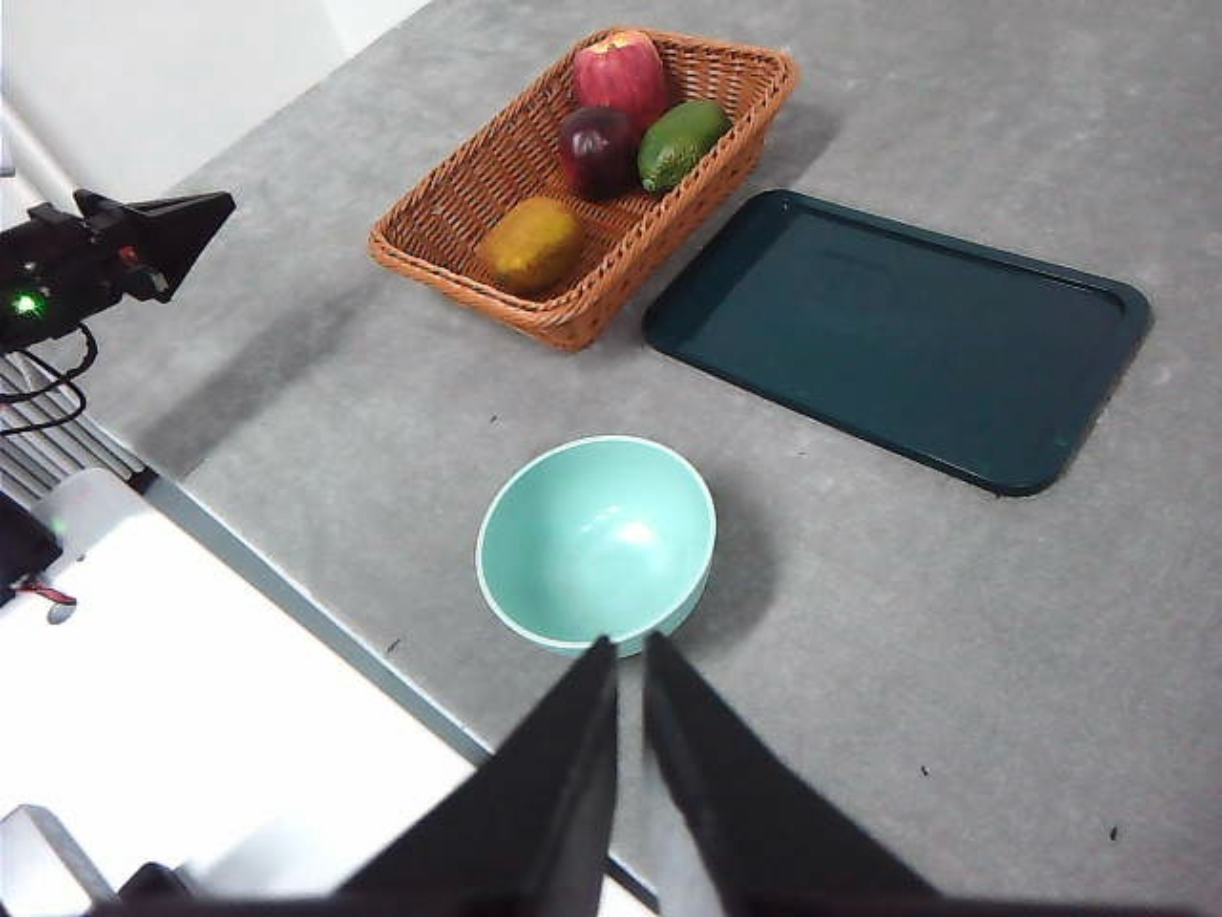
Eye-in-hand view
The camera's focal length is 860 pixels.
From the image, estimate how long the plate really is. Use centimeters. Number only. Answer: 27.0
